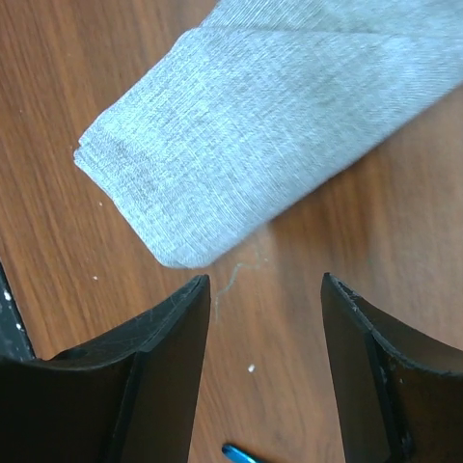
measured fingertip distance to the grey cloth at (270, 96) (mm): 77
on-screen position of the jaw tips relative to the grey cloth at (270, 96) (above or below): below
